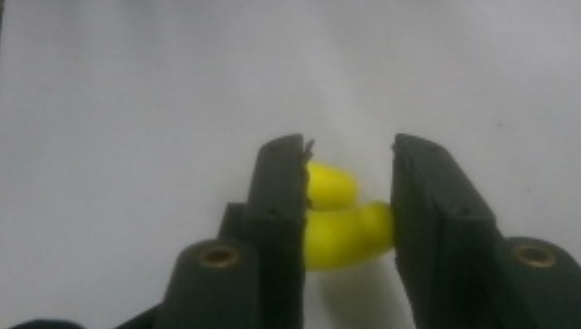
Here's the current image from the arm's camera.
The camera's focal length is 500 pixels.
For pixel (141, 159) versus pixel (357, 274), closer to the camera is pixel (357, 274).
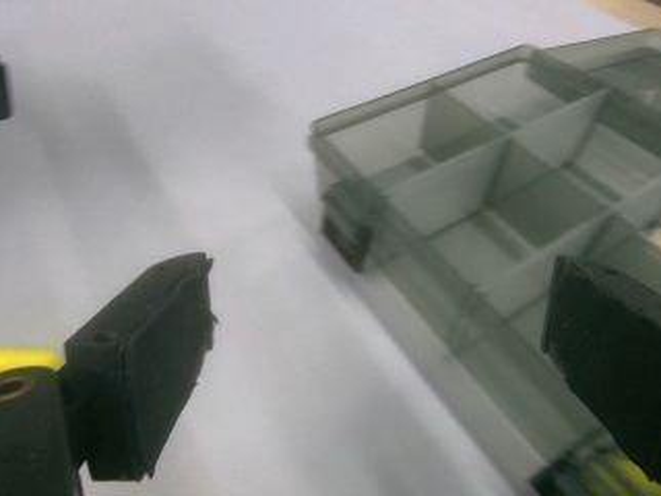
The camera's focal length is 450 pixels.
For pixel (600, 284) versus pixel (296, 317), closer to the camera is pixel (600, 284).
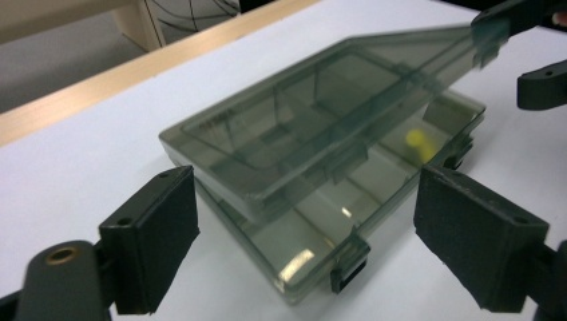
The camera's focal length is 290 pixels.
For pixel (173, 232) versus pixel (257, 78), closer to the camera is pixel (173, 232).
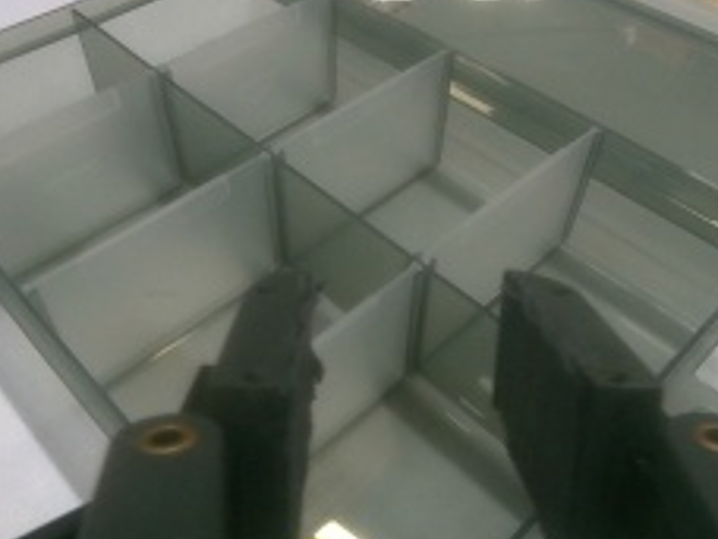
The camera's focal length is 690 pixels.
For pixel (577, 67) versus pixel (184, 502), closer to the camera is pixel (184, 502).
